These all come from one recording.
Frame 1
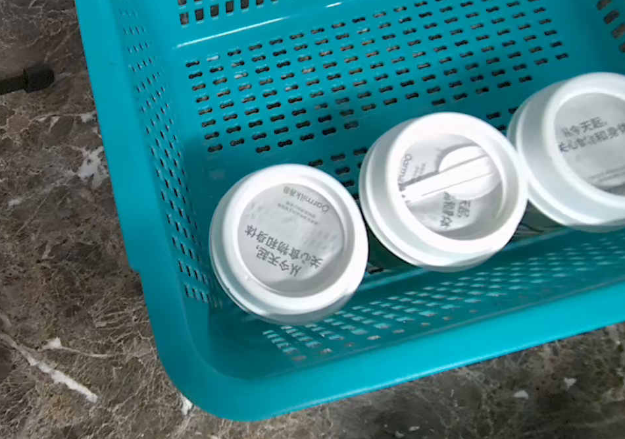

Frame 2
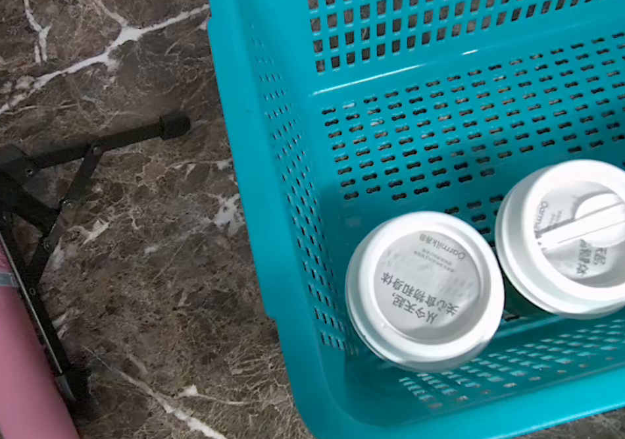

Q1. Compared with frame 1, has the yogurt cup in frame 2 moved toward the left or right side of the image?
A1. right

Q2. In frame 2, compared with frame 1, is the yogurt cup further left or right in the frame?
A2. right

